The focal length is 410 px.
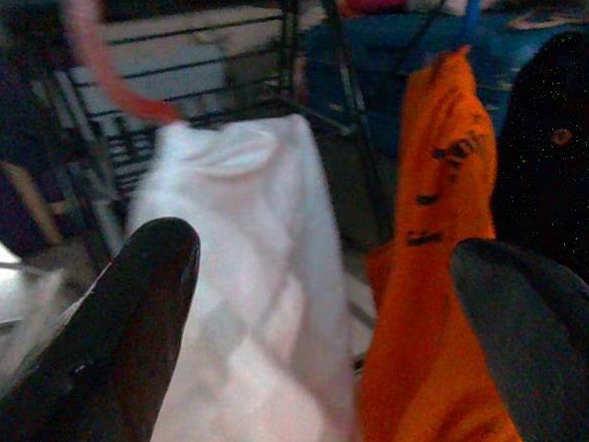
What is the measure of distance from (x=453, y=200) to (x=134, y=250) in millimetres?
240

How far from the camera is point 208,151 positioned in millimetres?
225

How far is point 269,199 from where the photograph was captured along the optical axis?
0.299 m

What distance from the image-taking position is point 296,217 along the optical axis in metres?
0.340

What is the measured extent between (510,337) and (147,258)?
2.81 inches

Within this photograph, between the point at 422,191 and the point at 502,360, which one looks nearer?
the point at 502,360

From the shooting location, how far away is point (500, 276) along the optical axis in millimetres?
81

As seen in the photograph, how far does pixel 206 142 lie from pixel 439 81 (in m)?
0.167

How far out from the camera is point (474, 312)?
8.9cm

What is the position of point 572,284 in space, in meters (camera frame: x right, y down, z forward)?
(0.048, 0.011, 0.069)

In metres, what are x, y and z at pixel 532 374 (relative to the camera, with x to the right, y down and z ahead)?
(0.041, 0.027, 0.069)

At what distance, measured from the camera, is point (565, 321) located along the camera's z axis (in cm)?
6.2

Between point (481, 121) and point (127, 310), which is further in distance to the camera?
point (481, 121)

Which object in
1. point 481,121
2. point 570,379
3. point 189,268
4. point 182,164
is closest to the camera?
point 570,379

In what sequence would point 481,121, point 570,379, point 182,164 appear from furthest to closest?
point 481,121 → point 182,164 → point 570,379

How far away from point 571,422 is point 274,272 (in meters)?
0.230

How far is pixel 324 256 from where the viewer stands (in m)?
0.348

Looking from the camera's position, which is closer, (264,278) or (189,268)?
(189,268)

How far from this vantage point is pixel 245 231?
0.841 ft

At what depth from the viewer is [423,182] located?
28.5 cm

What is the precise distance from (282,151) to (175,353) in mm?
257

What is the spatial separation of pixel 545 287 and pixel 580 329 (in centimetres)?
1.0

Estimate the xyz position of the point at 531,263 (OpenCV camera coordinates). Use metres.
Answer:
(0.045, 0.008, 0.076)
